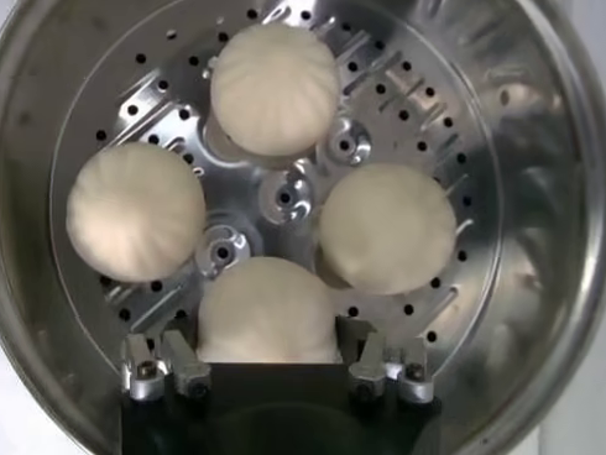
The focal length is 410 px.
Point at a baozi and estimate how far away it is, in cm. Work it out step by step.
Position in the image: (266, 309)
Endpoints: (199, 309), (334, 309)
Span in the image = 334 - 199 = 135 px
True span ~ 7.6 cm
Depth = focal length * true span / span in the image = 410 * 7.6 / 135 = 23.1 cm
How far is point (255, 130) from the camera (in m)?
0.23
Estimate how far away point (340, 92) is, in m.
0.26
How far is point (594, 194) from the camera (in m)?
0.20
